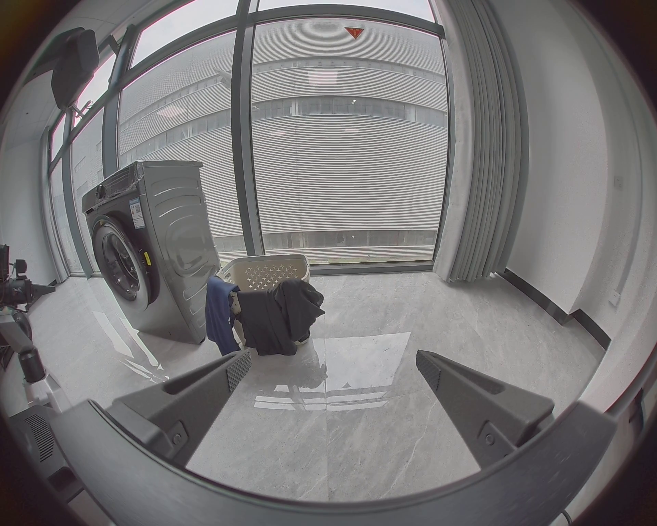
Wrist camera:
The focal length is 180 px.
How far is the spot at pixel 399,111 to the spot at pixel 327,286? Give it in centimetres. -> Somewhere around 132.8 cm.
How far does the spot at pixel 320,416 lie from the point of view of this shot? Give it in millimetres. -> 475 mm or so.
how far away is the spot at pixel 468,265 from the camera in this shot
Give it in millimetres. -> It's roughly 1096 mm from the lens.
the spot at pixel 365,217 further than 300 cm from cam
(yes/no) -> no
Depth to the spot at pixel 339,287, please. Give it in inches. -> Approximately 47.2 in.
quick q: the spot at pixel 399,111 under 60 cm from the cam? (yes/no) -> no
